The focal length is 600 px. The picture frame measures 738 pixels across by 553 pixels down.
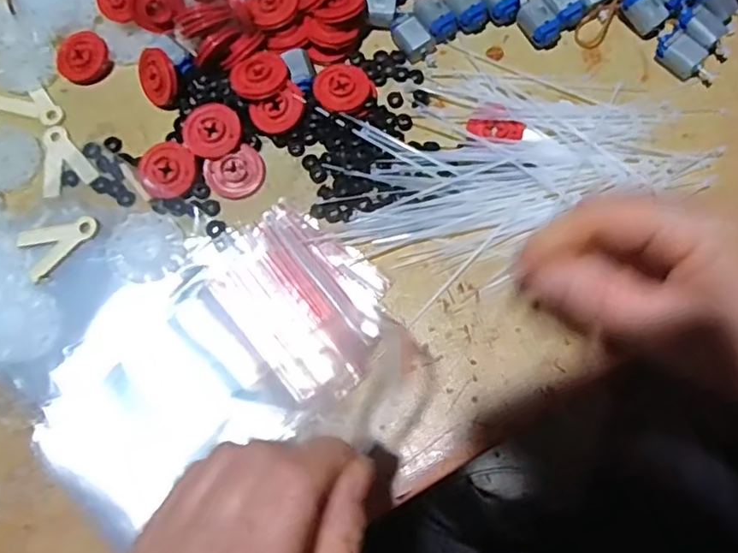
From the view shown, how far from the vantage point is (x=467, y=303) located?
12.68 inches

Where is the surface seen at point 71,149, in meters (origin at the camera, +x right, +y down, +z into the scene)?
(-0.176, -0.076, 0.364)

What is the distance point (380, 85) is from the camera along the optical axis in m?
0.361

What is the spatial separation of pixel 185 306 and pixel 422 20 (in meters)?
0.216

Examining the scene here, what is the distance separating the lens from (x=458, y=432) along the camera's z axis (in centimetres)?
30.6

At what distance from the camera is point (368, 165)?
0.337 metres

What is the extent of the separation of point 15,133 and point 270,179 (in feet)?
0.513

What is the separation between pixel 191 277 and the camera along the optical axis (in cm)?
33.2

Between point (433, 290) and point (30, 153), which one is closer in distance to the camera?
point (433, 290)

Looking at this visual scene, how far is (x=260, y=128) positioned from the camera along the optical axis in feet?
1.135

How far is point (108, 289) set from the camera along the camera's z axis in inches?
13.11

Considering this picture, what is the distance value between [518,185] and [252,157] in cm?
15.4

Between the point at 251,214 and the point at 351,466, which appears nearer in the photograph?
the point at 351,466

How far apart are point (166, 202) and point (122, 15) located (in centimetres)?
12.5

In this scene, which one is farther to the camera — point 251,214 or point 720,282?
point 251,214

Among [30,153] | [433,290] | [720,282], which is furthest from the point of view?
[30,153]

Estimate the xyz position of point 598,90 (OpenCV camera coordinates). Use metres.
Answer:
(0.139, -0.112, 0.347)

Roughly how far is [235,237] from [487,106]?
16.4 centimetres

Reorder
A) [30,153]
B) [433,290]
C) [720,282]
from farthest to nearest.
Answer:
[30,153] → [433,290] → [720,282]

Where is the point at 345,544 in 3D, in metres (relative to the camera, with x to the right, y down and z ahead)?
(-0.008, 0.097, 0.226)

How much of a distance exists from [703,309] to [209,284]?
0.770ft

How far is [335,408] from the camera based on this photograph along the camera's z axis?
310 mm

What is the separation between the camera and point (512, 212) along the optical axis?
32.8 cm
